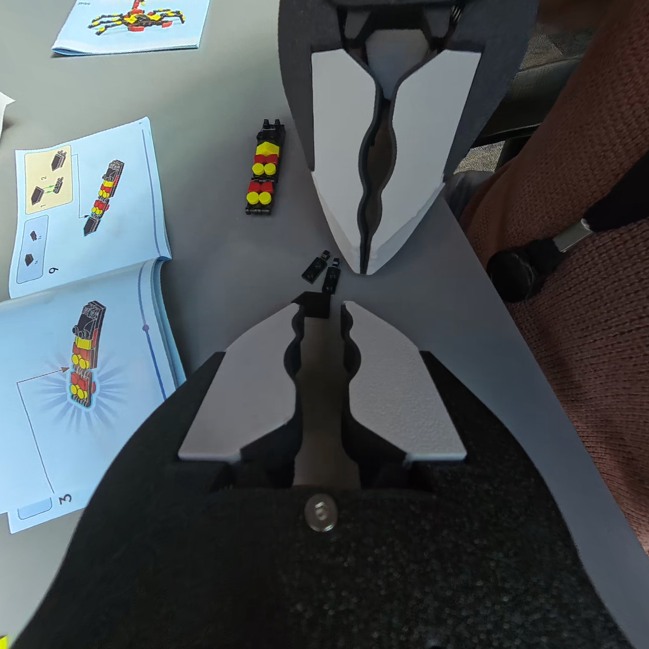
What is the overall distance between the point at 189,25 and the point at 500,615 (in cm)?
40.9

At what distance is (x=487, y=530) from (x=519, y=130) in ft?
1.465

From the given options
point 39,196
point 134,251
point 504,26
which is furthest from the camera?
point 39,196

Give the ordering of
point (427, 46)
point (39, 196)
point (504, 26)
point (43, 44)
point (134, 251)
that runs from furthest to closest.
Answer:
point (43, 44) → point (39, 196) → point (134, 251) → point (427, 46) → point (504, 26)

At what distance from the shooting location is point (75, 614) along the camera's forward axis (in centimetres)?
3.8

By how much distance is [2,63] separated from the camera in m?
0.251

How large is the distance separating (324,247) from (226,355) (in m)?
0.107

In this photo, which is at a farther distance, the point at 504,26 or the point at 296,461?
the point at 296,461

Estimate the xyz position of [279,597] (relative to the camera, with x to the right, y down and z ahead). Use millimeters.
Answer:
(-7, 40, 40)

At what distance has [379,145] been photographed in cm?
19.5

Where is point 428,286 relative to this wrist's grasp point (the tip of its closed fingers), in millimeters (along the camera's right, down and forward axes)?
(63, -13, 19)

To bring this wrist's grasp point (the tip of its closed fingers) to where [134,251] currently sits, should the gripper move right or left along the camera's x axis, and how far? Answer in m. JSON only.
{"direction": "left", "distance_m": 0.124}

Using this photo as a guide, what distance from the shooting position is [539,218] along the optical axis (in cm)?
14.9

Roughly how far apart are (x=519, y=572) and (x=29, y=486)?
8.06 inches

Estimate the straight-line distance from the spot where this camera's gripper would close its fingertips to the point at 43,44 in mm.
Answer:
383

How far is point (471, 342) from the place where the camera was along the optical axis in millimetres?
151

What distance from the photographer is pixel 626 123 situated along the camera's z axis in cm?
11.0

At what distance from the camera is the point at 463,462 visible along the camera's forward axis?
0.062m

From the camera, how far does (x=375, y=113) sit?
0.365ft

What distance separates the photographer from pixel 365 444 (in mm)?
69

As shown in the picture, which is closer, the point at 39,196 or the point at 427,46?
the point at 427,46

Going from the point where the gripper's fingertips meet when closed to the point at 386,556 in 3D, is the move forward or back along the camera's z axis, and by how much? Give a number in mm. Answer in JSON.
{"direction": "back", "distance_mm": 99}

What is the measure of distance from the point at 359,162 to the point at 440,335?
0.323ft

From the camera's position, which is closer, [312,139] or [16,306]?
[312,139]

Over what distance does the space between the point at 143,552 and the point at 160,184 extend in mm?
226

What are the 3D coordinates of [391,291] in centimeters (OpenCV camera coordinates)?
(4.0, -2.0, 16.3)

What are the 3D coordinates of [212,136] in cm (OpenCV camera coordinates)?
(-8.6, -14.5, 20.9)
